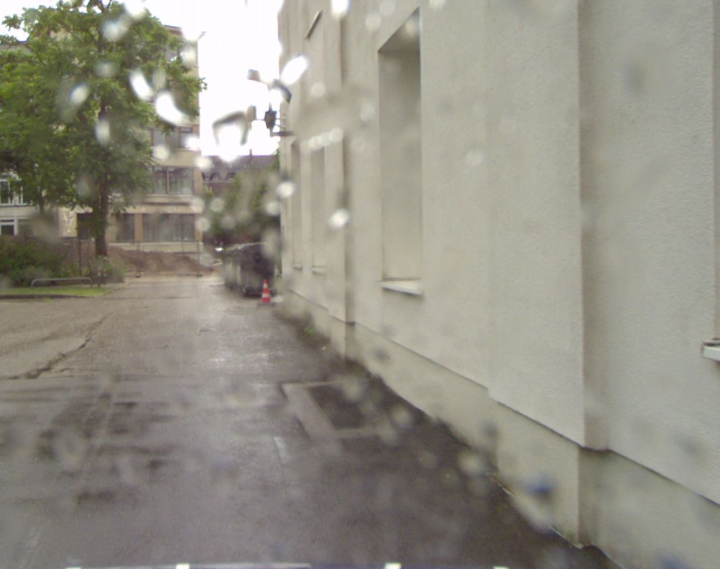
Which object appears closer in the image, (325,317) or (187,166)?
(325,317)

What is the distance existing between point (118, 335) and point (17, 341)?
1.74 meters

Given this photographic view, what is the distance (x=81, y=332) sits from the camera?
1063 cm

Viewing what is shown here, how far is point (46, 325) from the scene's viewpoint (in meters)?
11.4

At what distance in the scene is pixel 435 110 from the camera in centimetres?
487

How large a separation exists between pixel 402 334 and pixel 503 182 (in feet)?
7.58

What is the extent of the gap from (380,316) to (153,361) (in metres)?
3.49

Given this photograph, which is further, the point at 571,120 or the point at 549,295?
the point at 549,295

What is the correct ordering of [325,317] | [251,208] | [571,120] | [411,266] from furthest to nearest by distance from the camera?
[251,208] → [325,317] → [411,266] → [571,120]

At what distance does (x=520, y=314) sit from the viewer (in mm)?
3559

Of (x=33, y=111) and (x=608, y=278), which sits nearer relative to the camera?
(x=608, y=278)

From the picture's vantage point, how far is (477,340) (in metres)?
4.36

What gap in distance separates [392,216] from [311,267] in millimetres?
3829

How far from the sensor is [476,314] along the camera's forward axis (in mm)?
4335

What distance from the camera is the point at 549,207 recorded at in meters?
3.28

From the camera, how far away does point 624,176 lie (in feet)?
9.61

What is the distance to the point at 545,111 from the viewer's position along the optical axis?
3.28 m

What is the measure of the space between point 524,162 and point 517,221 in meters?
0.30

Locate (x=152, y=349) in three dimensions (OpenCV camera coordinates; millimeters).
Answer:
(-3167, 1024, 9142)

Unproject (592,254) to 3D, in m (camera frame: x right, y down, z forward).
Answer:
(0.94, -0.14, 3.06)

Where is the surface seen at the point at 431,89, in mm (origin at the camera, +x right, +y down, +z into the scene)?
(476, -1449, 4882)

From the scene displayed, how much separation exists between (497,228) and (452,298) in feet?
3.44

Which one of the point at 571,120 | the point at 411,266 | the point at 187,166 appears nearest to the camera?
the point at 571,120
